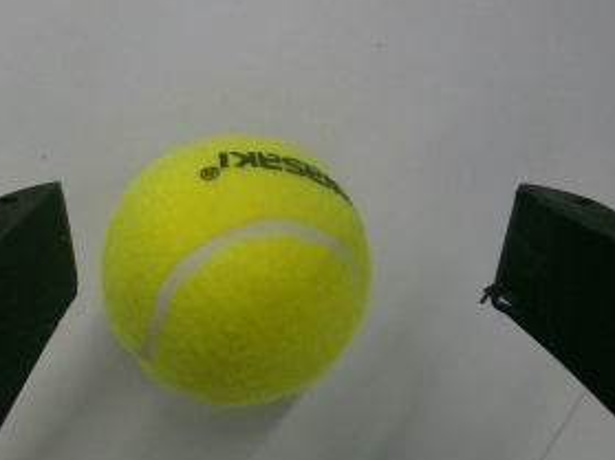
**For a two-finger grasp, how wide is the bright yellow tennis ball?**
5.9 centimeters.

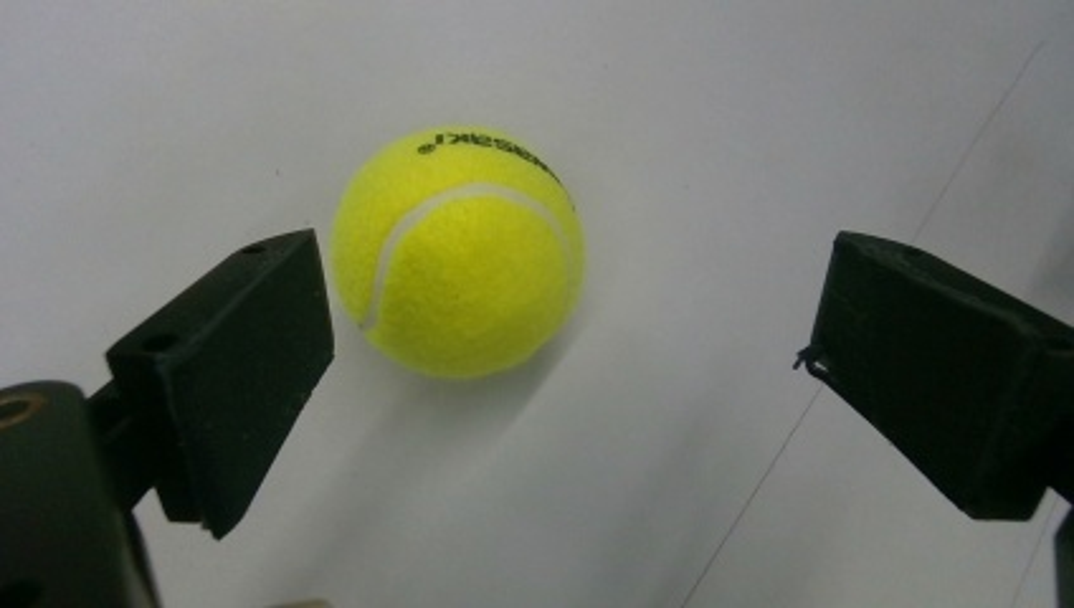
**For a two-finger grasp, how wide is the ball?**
6.2 centimeters.

